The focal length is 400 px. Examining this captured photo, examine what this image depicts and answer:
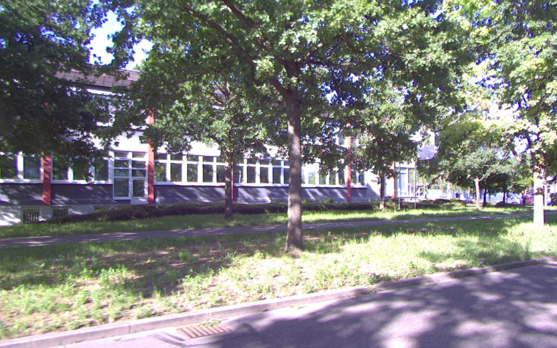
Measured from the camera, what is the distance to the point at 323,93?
11755 mm

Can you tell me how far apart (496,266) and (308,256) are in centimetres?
425

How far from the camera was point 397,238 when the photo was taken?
465 inches

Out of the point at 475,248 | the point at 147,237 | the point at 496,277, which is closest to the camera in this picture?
the point at 496,277

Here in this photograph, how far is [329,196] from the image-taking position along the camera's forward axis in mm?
32549

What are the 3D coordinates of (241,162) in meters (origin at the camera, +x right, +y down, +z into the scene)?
(-2.76, -0.85, 29.43)

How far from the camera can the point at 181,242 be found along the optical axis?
10529 mm

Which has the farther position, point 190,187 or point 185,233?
point 190,187

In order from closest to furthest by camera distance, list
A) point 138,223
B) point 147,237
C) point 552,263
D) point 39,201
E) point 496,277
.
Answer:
point 496,277, point 552,263, point 147,237, point 138,223, point 39,201

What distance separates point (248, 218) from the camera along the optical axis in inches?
677

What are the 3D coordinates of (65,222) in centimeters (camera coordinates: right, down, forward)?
(-831, 180, 1489)

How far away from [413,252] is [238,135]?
1251 cm

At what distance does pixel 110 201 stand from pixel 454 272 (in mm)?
20557

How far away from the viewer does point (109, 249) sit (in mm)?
9147

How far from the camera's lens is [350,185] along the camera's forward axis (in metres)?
36.3

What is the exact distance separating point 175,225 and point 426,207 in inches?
825

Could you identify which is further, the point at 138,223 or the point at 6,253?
the point at 138,223

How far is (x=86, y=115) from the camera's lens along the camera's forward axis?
14721mm

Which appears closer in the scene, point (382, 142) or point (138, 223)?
point (382, 142)

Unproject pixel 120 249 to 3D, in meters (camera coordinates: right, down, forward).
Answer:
(-3.70, 1.69, 9.03)

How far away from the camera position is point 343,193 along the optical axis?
35.7 meters

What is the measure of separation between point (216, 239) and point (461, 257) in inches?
239

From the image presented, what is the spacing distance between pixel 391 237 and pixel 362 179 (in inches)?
1019
